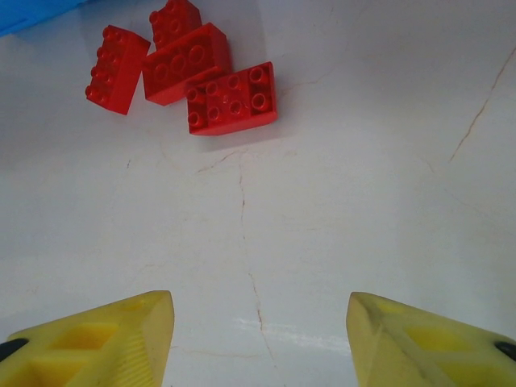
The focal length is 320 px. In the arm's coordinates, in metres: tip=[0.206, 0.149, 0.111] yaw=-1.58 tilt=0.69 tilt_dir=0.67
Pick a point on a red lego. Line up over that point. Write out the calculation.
Red lego: pixel (115, 72)
Going straight down, the gripper lands at: (339, 259)
Error right in the image ≈ -0.167 m
Error up in the image ≈ 0.135 m
Image right, in the arm's axes = (cos(yaw), sin(yaw)) = (cos(-1.58), sin(-1.58)) = (-0.009, -1.000)
Image up, in the arm's axes = (-sin(yaw), cos(yaw)) = (1.000, -0.009)
Move = error right · image right + error up · image up = -0.167 · (-0.009, -1.000) + 0.135 · (1.000, -0.009) = (0.137, 0.166) m
Target = tip + move = (0.206, 0.149) + (0.137, 0.166) = (0.343, 0.315) m
Length of the move = √(0.137² + 0.166²) = 0.215 m
Lined up before moving (within 0.02 m)? 0.215 ≥ 0.02, so no
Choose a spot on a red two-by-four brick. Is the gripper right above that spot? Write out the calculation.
Red two-by-four brick: pixel (197, 58)
Going straight down, the gripper lands at: (339, 259)
Error right in the image ≈ -0.085 m
Error up in the image ≈ 0.127 m
Image right, in the arm's axes = (cos(yaw), sin(yaw)) = (cos(-1.58), sin(-1.58)) = (-0.009, -1.000)
Image up, in the arm's axes = (-sin(yaw), cos(yaw)) = (1.000, -0.009)
Move = error right · image right + error up · image up = -0.085 · (-0.009, -1.000) + 0.127 · (1.000, -0.009) = (0.128, 0.084) m
Target = tip + move = (0.206, 0.149) + (0.128, 0.084) = (0.334, 0.233) m
Length of the move = √(0.128² + 0.084²) = 0.153 m
Lined up (within 0.02 m)? 0.153 ≥ 0.02, so no
